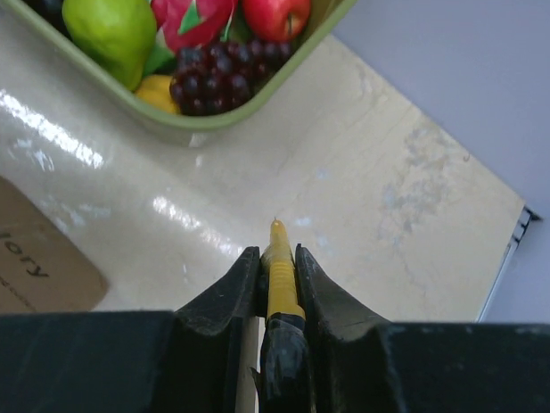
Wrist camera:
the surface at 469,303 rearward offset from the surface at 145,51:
21.8 centimetres
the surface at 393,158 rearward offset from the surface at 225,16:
15.4 centimetres
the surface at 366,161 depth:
49.9 centimetres
